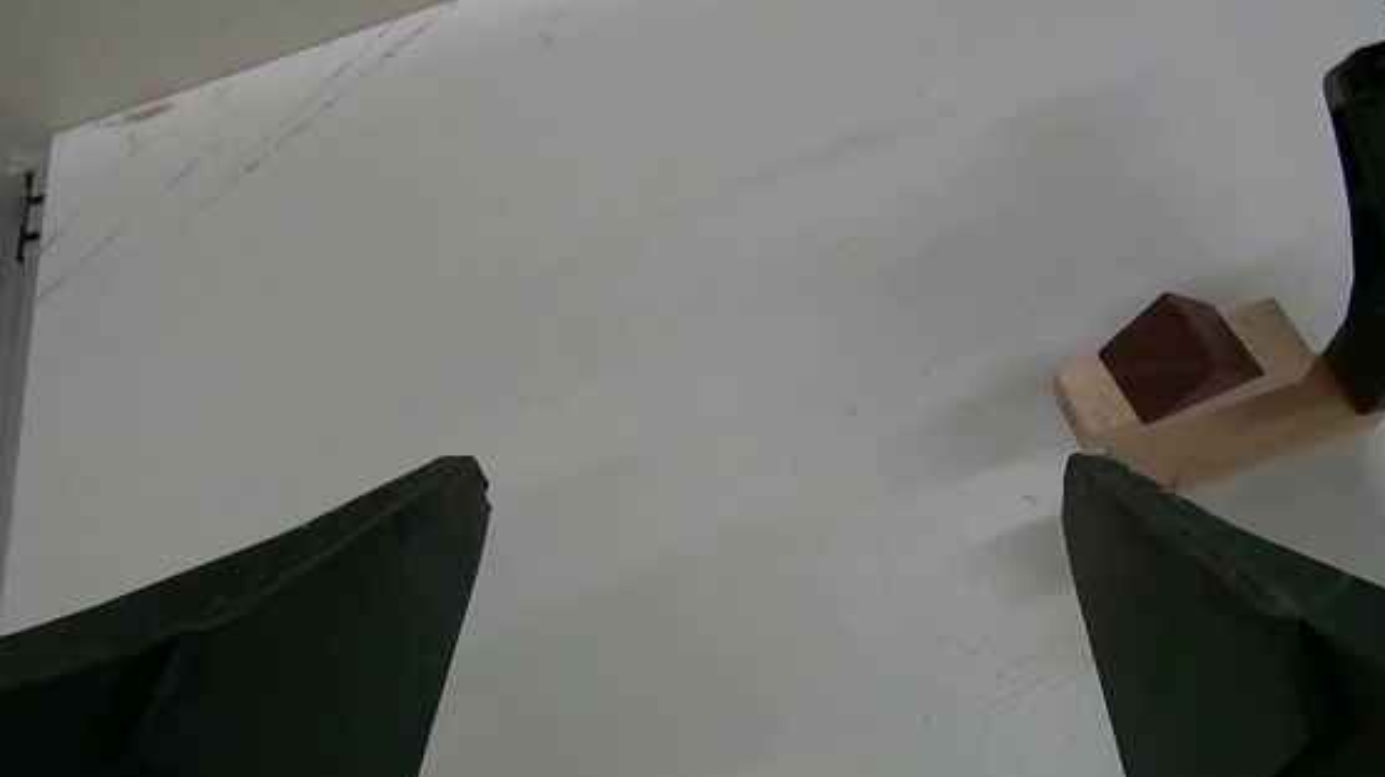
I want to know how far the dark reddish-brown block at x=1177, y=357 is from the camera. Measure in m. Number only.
0.289

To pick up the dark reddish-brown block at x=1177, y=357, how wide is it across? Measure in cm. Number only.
3.7

